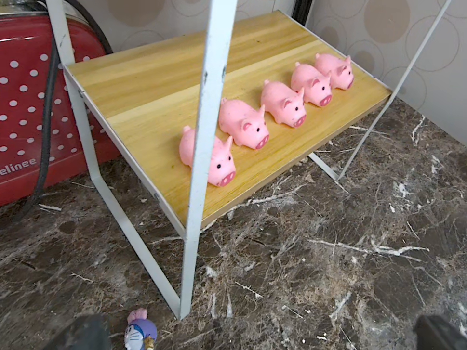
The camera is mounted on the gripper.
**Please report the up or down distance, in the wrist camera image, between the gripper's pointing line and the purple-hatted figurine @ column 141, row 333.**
18.5cm down

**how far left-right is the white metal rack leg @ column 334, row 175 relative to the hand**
11.9cm right

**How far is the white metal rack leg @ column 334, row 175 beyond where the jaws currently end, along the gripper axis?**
37.0cm

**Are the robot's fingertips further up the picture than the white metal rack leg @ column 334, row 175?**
No

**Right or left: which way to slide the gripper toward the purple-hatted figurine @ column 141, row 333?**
Left

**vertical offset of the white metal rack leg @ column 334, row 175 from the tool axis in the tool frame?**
17.6cm down

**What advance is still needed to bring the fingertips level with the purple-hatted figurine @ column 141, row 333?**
12.8cm

